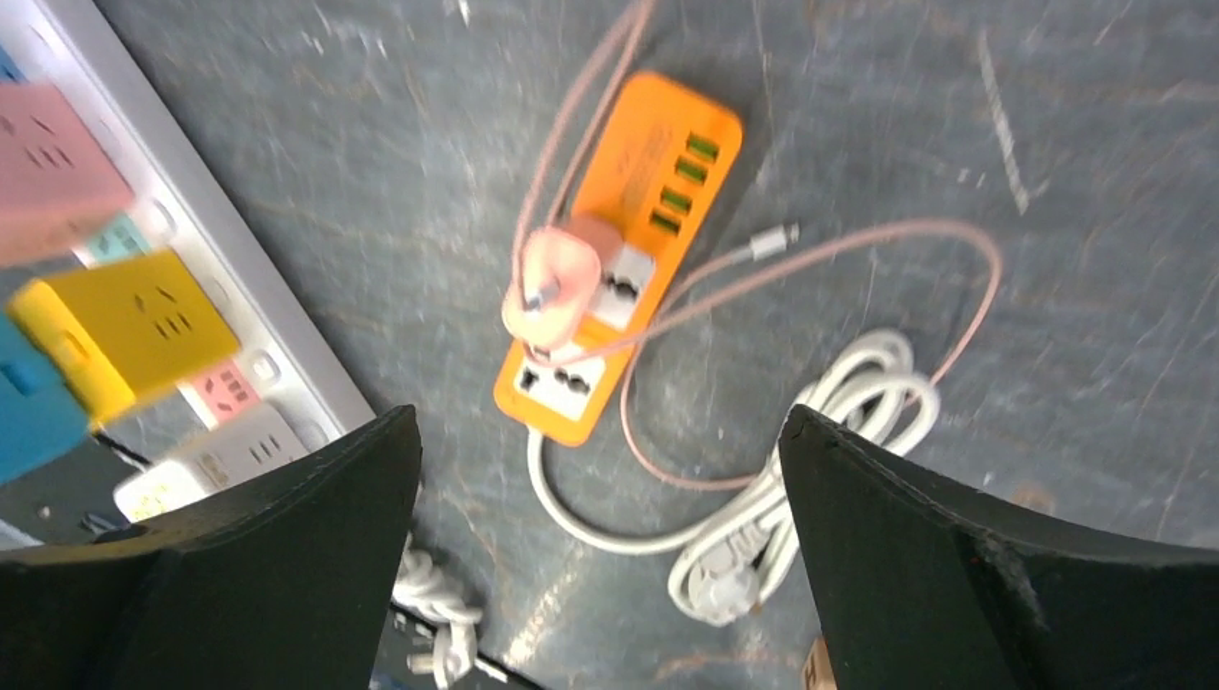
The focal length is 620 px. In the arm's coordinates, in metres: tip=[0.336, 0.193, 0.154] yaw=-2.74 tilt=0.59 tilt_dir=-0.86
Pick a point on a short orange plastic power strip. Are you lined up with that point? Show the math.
Short orange plastic power strip: pixel (634, 189)
Where the gripper would land: (656, 300)
Offset right in the picture ≈ -0.009 m
Offset up in the picture ≈ 0.044 m
Picture right, in the arm's axes = (cos(yaw), sin(yaw)) = (cos(-2.74), sin(-2.74)) = (-0.920, -0.391)
Picture up, in the arm's axes = (-sin(yaw), cos(yaw)) = (0.391, -0.920)
Move = offset right × picture right + offset up × picture up = -0.009 × (-0.920, -0.391) + 0.044 × (0.391, -0.920) = (0.025, -0.037) m
Target = tip + move = (0.336, 0.193) + (0.025, -0.037) = (0.361, 0.156) m
Distance to move = √(0.025² + (-0.037)²) = 0.045 m
Lined up (within 0.02 m)? 0.045 ≥ 0.02, so no
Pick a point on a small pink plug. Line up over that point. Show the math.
Small pink plug: pixel (561, 265)
Where the gripper would land: (656, 300)
Offset right in the picture ≈ -0.029 m
Offset up in the picture ≈ 0.022 m
Picture right, in the arm's axes = (cos(yaw), sin(yaw)) = (cos(-2.74), sin(-2.74)) = (-0.920, -0.391)
Picture up, in the arm's axes = (-sin(yaw), cos(yaw)) = (0.391, -0.920)
Move = offset right × picture right + offset up × picture up = -0.029 × (-0.920, -0.391) + 0.022 × (0.391, -0.920) = (0.035, -0.009) m
Target = tip + move = (0.336, 0.193) + (0.035, -0.009) = (0.371, 0.184) m
Distance to move = √(0.035² + (-0.009)²) = 0.036 m
Lined up before moving (within 0.02 m)? 0.036 ≥ 0.02, so no
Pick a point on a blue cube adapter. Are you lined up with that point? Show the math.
Blue cube adapter: pixel (29, 404)
Where the gripper would land: (656, 300)
Offset right in the picture ≈ -0.232 m
Offset up in the picture ≈ -0.034 m
Picture right, in the arm's axes = (cos(yaw), sin(yaw)) = (cos(-2.74), sin(-2.74)) = (-0.920, -0.391)
Picture up, in the arm's axes = (-sin(yaw), cos(yaw)) = (0.391, -0.920)
Move = offset right × picture right + offset up × picture up = -0.232 × (-0.920, -0.391) + (-0.034) × (0.391, -0.920) = (0.200, 0.122) m
Target = tip + move = (0.336, 0.193) + (0.200, 0.122) = (0.536, 0.315) m
Distance to move = √(0.200² + 0.122²) = 0.234 m
Lined up (within 0.02 m)? 0.234 ≥ 0.02, so no
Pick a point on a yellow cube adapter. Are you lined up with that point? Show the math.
Yellow cube adapter: pixel (131, 331)
Where the gripper would land: (656, 300)
Offset right in the picture ≈ -0.219 m
Offset up in the picture ≈ -0.015 m
Picture right, in the arm's axes = (cos(yaw), sin(yaw)) = (cos(-2.74), sin(-2.74)) = (-0.920, -0.391)
Picture up, in the arm's axes = (-sin(yaw), cos(yaw)) = (0.391, -0.920)
Move = offset right × picture right + offset up × picture up = -0.219 × (-0.920, -0.391) + (-0.015) × (0.391, -0.920) = (0.196, 0.099) m
Target = tip + move = (0.336, 0.193) + (0.196, 0.099) = (0.532, 0.292) m
Distance to move = √(0.196² + 0.099²) = 0.220 m
Lined up (within 0.02 m)? 0.220 ≥ 0.02, so no
